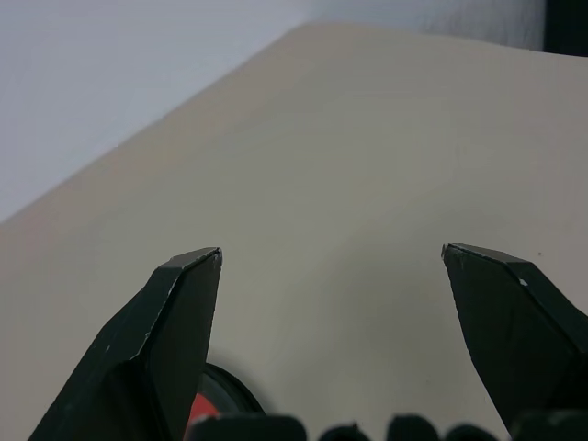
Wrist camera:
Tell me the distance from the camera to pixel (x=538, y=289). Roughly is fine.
The range from the camera to pixel (x=538, y=289) is 7 cm.
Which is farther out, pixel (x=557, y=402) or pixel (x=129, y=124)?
Of the two, pixel (x=557, y=402) and pixel (x=129, y=124), the farther is pixel (x=129, y=124).
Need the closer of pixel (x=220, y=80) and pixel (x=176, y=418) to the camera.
The nearer to the camera, of pixel (x=220, y=80) and pixel (x=176, y=418), is pixel (x=176, y=418).
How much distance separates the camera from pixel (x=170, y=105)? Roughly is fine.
The distance from the camera to pixel (x=170, y=105) comes out to 58 cm.
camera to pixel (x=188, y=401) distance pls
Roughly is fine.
Pixel (x=188, y=401) sits 7 cm from the camera.
